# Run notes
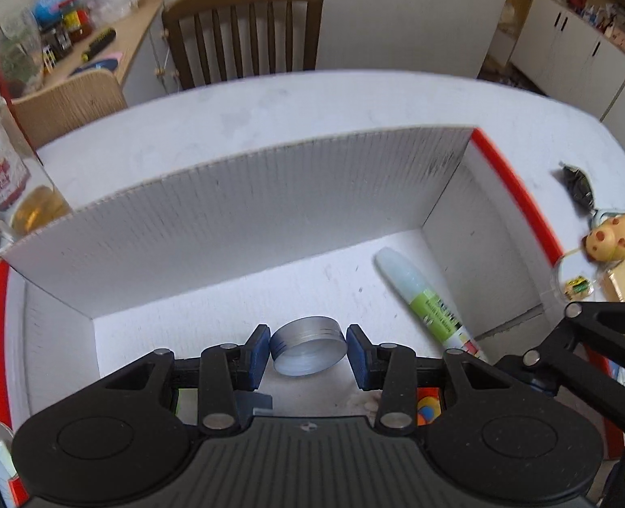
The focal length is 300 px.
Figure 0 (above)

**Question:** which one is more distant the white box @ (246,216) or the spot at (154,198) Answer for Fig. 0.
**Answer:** white box @ (246,216)

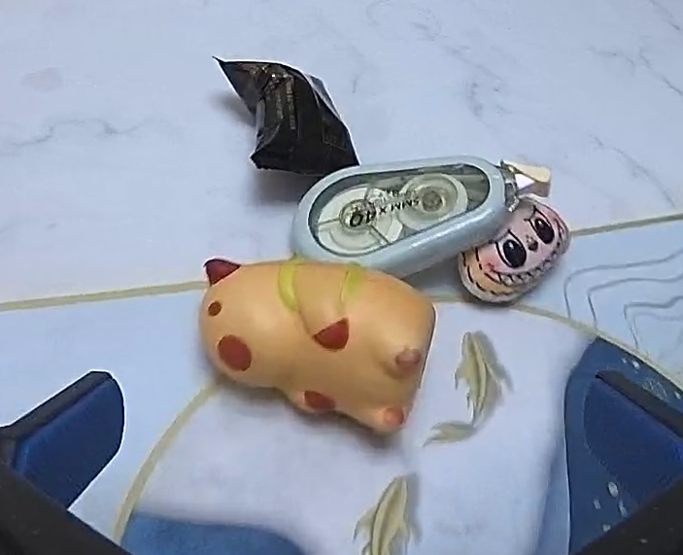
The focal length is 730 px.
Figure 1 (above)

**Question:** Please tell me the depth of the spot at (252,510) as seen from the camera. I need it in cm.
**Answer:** 21.9

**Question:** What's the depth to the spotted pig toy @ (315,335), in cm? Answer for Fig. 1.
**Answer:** 21.5

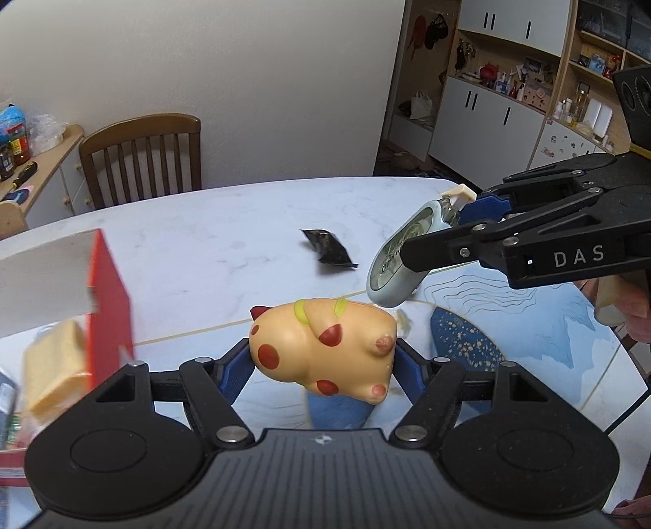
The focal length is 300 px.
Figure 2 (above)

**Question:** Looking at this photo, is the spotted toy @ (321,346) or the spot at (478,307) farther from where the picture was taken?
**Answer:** spot at (478,307)

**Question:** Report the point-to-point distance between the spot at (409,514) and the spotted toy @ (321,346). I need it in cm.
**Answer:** 9.0

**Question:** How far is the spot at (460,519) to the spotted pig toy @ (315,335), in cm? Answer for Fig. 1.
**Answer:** 7.9

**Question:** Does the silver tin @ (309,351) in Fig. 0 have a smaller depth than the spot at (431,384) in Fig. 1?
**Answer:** yes

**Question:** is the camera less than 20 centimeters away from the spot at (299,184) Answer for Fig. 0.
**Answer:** yes

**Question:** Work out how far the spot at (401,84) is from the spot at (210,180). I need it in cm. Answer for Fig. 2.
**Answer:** 259.9

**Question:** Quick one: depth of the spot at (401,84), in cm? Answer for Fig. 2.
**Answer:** 272.4

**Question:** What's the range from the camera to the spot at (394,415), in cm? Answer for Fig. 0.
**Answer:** 6.1

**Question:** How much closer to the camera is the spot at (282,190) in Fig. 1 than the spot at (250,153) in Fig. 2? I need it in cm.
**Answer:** 84.6

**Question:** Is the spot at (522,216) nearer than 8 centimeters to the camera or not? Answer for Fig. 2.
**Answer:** no

